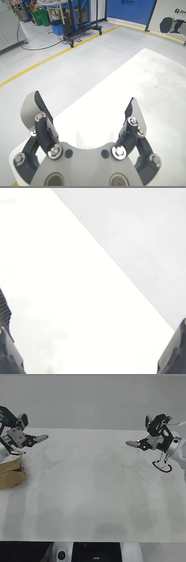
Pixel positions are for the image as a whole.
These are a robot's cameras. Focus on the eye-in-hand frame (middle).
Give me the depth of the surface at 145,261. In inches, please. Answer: 46.5 in
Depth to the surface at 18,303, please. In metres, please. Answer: 0.360 m
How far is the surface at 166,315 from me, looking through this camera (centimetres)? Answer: 100.8 cm
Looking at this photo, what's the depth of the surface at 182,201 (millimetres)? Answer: 1513 mm
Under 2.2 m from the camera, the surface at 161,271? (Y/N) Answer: Y
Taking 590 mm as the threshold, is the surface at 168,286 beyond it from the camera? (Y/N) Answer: Y
